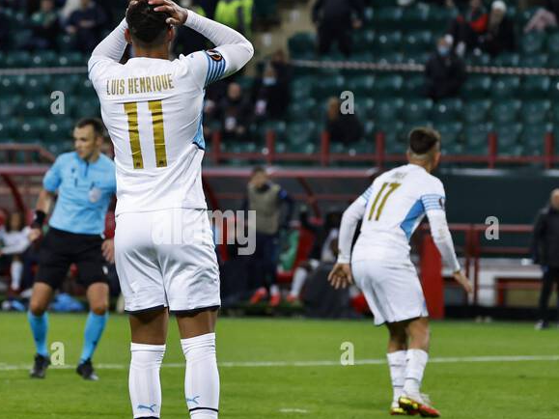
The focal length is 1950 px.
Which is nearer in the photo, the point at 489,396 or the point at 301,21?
the point at 489,396

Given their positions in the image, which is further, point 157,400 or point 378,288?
point 378,288

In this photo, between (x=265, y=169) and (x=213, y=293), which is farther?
(x=265, y=169)

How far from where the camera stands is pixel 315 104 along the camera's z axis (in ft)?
116

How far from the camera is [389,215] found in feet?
50.5

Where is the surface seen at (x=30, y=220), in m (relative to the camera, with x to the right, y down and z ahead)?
(-4.36, 0.19, 33.93)

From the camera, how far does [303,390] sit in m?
16.8

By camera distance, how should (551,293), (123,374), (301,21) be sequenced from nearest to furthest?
(123,374)
(551,293)
(301,21)

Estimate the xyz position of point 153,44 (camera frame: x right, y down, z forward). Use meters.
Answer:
(-0.61, -0.79, 9.34)

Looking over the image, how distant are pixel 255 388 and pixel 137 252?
7.60m

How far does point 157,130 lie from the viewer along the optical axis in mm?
9338

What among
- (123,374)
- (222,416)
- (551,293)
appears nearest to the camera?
(222,416)

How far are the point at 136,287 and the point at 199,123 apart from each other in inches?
33.6

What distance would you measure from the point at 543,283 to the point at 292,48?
9389 mm

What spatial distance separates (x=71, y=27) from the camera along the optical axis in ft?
123

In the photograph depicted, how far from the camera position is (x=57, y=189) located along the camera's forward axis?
17.9 meters

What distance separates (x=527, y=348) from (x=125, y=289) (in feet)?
49.4

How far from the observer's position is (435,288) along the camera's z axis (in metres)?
30.9

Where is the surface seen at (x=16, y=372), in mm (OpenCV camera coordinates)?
(-2487, 1540, 18329)

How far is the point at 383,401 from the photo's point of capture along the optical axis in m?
15.9

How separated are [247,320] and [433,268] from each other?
3.07 m

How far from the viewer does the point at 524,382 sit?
59.7 ft

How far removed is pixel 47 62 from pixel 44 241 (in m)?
20.1
